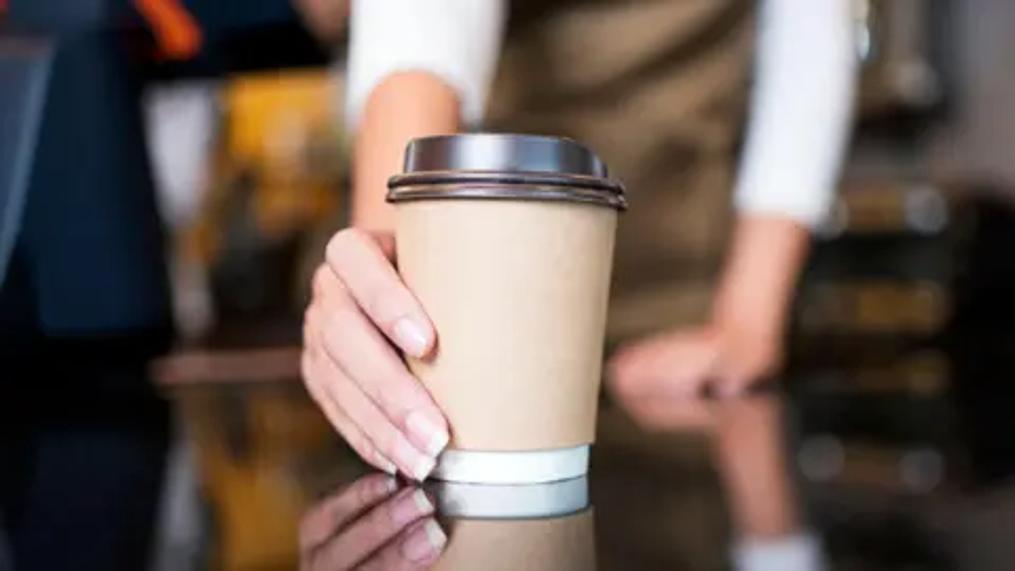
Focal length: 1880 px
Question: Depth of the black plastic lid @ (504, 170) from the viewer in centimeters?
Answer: 69.8 cm

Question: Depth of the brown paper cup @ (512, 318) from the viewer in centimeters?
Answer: 71.4 cm

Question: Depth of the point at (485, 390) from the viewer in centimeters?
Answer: 72.2 cm

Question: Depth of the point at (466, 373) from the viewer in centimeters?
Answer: 72.1 cm

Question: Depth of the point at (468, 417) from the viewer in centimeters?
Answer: 72.6 cm

